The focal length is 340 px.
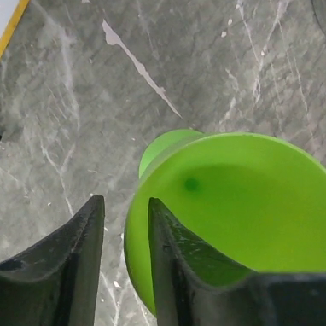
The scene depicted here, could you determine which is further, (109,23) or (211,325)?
(109,23)

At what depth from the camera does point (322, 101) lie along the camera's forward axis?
0.288m

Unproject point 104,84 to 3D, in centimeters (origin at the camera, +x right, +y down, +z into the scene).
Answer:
(-4.9, -6.6, 27.5)

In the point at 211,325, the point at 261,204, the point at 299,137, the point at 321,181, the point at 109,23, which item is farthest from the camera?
the point at 299,137

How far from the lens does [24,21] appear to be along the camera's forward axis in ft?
0.870

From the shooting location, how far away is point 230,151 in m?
0.144

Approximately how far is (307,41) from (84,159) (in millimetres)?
207

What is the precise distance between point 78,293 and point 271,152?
90 millimetres

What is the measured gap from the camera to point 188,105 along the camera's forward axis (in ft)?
0.925

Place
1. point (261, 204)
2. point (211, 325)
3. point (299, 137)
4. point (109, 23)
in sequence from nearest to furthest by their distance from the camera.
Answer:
point (211, 325) < point (261, 204) < point (109, 23) < point (299, 137)

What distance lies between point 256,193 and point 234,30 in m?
0.167

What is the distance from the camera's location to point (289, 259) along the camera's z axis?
0.487 feet

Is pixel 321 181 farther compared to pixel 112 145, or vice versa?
pixel 112 145

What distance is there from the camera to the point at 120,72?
27.5cm

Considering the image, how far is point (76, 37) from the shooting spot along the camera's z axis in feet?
0.884

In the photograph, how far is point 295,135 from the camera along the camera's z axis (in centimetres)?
29.0

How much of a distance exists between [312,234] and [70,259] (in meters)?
0.103

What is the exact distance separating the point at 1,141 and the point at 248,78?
0.705ft

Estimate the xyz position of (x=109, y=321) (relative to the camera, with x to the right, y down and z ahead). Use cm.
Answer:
(-4.9, 14.5, 30.1)

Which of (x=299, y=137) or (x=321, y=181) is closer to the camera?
(x=321, y=181)

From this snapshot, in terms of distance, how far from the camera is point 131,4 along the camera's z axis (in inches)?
10.59

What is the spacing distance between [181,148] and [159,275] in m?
0.045

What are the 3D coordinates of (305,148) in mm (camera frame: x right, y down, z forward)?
(118, -12, 292)
